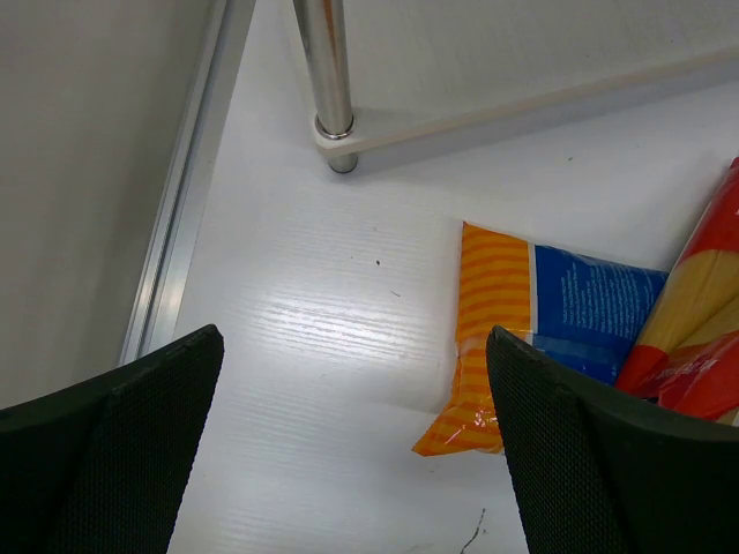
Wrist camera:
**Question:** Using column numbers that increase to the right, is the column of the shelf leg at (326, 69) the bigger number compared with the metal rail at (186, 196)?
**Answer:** yes

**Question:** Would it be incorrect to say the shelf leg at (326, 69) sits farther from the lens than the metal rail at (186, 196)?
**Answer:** yes

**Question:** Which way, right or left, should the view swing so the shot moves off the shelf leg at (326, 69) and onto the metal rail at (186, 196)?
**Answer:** left

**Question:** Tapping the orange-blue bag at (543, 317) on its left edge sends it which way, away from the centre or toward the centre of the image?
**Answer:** away from the centre

